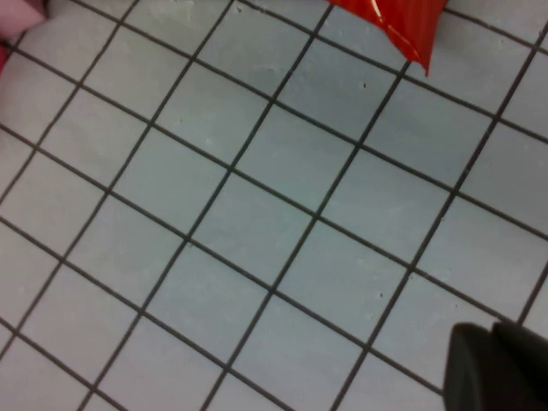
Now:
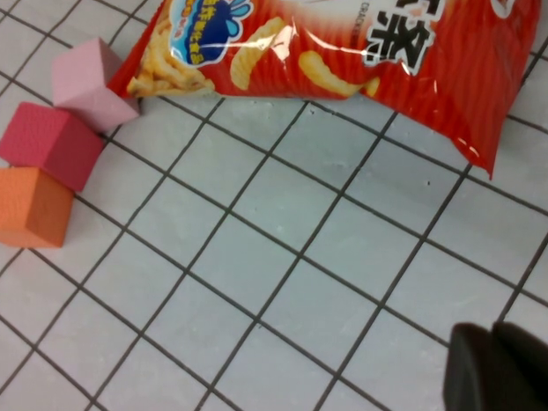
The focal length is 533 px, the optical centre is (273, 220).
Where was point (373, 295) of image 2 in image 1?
[308, 206]
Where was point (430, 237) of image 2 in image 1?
[366, 143]
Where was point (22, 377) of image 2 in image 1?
out of view
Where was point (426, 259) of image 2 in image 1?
[362, 166]
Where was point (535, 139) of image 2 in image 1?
[474, 34]
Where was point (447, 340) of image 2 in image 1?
[382, 247]
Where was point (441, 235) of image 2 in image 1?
[378, 141]
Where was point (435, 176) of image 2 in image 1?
[371, 77]
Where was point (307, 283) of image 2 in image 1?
[239, 198]
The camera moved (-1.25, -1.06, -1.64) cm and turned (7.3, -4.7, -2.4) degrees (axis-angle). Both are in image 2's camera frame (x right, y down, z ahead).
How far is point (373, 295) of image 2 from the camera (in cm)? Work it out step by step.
In image 1: (308, 206)
Lens distortion: small
Corrected for the turn = (308, 206) rotated by (-7.3, 4.7, 2.4) degrees = (352, 277)
Disparity in x = 352 − 373 = -21 px
Pixels from centre = 352 − 273 = 79 px
Depth = (focal length × move right − pixels from centre × move ahead) ÷ disparity = (533 × (-1.25) − 79 × (-1.64)) ÷ (-21) = (-666.25 − (-129.56)) ÷ (-21) = -536.69 ÷ (-21) = 25.6 cm
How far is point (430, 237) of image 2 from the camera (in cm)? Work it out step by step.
In image 1: (366, 143)
Lens distortion: small
Corrected for the turn = (366, 143) rotated by (-7.3, 4.7, 2.4) degrees = (412, 216)
Disparity in y = 216 − 237 = -21 px
Pixels from centre = 216 − 220 = -4 px
Depth = (focal length × move down − pixels from centre × move ahead) ÷ disparity = (533 × (-1.06) − (-4) × (-1.64)) ÷ (-21) = (-564.98 − 6.56) ÷ (-21) = -571.54 ÷ (-21) = 27.2 cm
